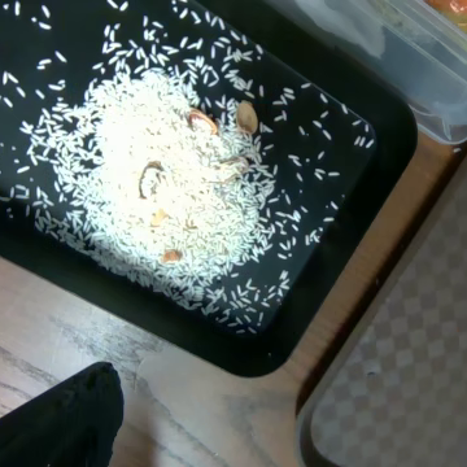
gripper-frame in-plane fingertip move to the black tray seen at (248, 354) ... 1.2 inches left and 4.5 inches down
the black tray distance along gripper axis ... 5.3 inches
